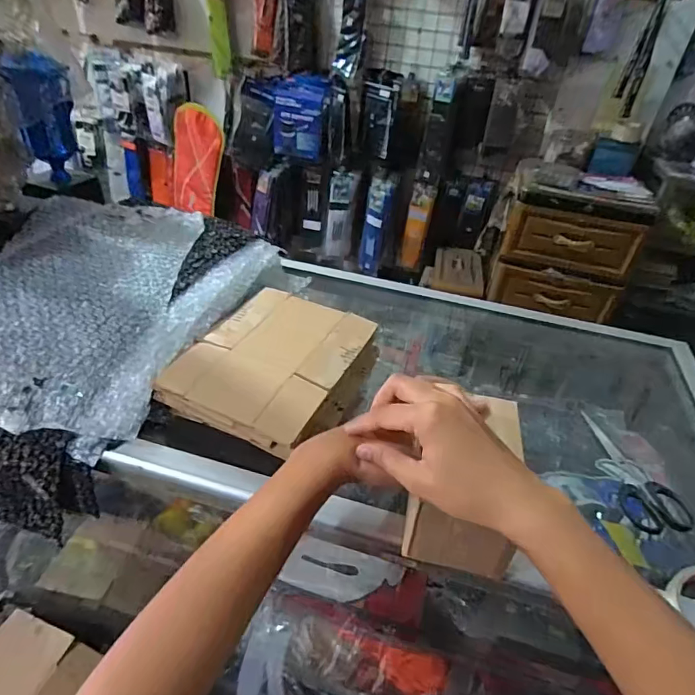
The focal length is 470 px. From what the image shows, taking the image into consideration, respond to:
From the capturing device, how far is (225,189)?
2004mm

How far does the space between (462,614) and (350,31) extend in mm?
1857

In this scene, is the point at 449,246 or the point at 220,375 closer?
the point at 220,375

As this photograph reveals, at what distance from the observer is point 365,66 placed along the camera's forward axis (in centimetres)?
181.7

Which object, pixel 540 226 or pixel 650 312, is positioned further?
pixel 650 312

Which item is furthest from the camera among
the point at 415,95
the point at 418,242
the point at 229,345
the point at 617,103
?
the point at 418,242

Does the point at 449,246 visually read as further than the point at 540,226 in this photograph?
Yes

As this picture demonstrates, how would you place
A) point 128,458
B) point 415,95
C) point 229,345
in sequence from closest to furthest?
point 128,458
point 229,345
point 415,95

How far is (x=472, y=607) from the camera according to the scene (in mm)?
500

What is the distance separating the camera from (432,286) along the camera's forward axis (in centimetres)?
181.6

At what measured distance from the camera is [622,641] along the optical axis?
0.803 ft

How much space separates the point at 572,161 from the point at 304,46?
107.3 cm

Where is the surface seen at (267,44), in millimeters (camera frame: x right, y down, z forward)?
(-312, -1189, 1850)

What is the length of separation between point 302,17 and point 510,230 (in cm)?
108.6

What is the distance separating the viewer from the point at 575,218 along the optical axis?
153.2 cm

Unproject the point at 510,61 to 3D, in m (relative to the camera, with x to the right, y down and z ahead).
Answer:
(0.556, -0.975, 1.610)

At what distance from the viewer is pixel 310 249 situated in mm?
2197

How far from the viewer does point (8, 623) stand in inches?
29.72

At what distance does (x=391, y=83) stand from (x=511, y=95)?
432 mm

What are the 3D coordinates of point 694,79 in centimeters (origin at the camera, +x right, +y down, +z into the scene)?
(116.8, -90.1, 159.0)

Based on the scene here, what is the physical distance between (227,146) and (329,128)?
41.6 centimetres

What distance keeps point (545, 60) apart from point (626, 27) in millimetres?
242

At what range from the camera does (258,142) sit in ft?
6.081
